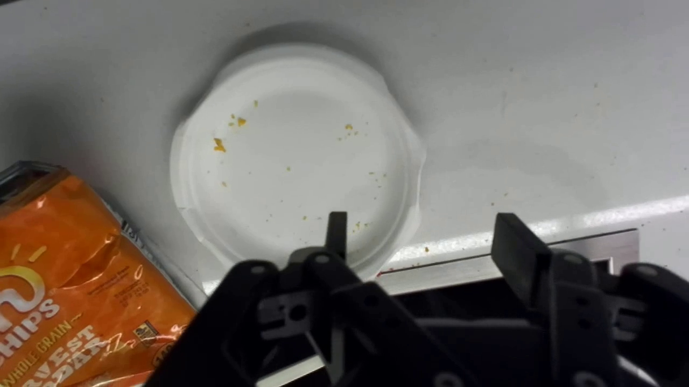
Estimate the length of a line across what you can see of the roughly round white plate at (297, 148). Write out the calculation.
True span: about 14.2 cm
Opposite edges: (173, 144), (419, 171)
Apparent span = sqrt((419 - 173)^2 + (171 - 144)^2) = 247 px
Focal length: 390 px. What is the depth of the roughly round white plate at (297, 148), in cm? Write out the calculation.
Depth = focal length * true span / apparent span = 390 * 14.2 / 247 = 22.4 cm
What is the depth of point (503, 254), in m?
0.154
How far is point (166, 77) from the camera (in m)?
0.224
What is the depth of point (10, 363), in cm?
19.2
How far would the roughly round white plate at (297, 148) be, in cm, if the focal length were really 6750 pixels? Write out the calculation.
Depth = focal length * true span / apparent span = 6750 * 14.2 / 247 = 388.1 cm
